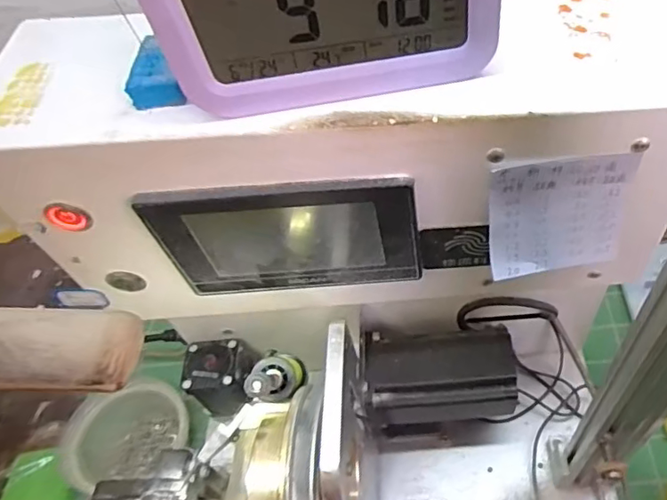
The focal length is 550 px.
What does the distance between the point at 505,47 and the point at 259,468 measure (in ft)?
0.855

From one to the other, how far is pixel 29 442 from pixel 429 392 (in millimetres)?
384

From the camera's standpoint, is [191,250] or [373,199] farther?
[191,250]

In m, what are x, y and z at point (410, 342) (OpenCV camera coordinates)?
(0.062, 0.072, 0.422)

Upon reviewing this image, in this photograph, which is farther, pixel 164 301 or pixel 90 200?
pixel 164 301

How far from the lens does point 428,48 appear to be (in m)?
0.241

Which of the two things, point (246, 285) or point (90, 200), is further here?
point (246, 285)

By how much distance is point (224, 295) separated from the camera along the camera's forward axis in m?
0.360

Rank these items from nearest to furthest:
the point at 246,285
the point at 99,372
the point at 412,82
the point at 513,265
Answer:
1. the point at 99,372
2. the point at 412,82
3. the point at 513,265
4. the point at 246,285

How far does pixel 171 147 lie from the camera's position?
0.270m

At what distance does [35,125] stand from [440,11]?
0.622 ft

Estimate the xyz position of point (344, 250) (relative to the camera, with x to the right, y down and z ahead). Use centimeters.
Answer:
(1.0, 0.1, 37.6)

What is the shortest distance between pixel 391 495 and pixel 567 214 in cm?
29.3

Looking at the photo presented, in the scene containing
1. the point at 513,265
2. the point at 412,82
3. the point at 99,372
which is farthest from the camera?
the point at 513,265

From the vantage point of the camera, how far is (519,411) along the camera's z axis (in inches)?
18.41

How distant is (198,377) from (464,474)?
23.0cm

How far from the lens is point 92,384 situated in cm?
18.7

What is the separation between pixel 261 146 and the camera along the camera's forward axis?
0.264 meters

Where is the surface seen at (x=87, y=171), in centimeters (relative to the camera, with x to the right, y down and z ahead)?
(-11.1, -3.7, 28.7)

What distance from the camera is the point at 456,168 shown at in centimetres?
26.5

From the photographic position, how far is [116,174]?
11.38 inches

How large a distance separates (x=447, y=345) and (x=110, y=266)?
9.17 inches

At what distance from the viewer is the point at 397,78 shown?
25.1 centimetres
